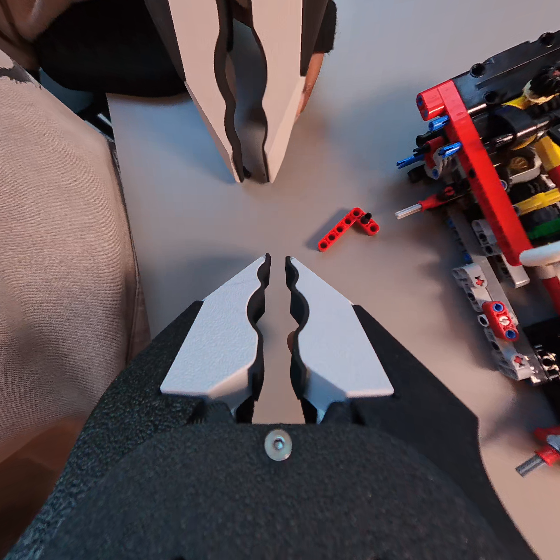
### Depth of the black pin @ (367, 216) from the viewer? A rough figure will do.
0.16 m

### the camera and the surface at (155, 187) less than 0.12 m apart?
no

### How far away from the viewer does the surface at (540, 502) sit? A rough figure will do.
0.14 m

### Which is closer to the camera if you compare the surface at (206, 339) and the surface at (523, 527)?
the surface at (206, 339)

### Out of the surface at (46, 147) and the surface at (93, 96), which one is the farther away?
the surface at (93, 96)

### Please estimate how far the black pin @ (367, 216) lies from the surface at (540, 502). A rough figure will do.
0.20 m

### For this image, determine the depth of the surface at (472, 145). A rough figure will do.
0.12 m

